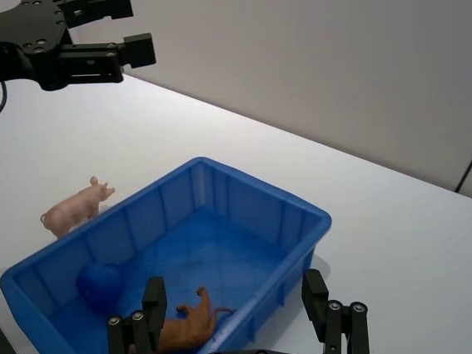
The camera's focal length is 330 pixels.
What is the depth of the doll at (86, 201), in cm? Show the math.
Physical span ~ 8.3 cm
Endpoints: (48, 230), (108, 186)
Span in pixels = sqrt((108 - 48)**2 + (230 - 186)**2) = 74 px
Distance = focal length * physical span / span in pixels = 330 * 8.3 / 74 = 37.0 cm
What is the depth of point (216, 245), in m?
0.38
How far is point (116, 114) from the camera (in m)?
0.65
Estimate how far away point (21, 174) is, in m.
0.51
